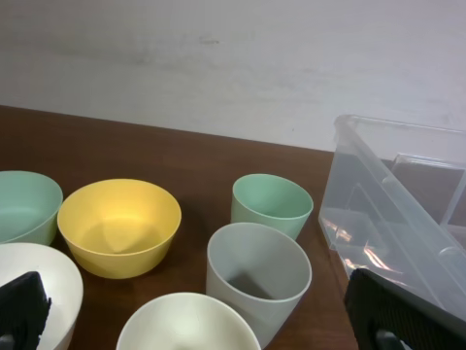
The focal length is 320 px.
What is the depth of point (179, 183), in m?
0.460
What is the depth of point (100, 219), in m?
0.357
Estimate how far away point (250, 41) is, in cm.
53.4
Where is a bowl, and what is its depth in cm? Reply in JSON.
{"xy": [119, 215], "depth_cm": 36.9}
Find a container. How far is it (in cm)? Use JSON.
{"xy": [416, 218], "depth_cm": 21.0}
